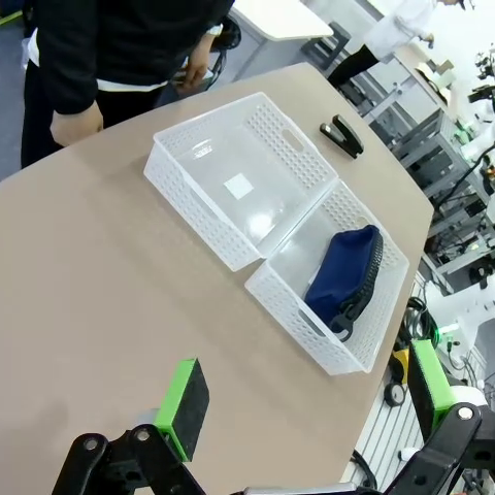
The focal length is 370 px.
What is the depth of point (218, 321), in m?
0.47
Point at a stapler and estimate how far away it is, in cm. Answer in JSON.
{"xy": [340, 133], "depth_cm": 88.3}
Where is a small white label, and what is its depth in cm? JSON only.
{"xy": [239, 186], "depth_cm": 60.5}
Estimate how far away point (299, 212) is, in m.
0.58
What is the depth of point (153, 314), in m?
0.42
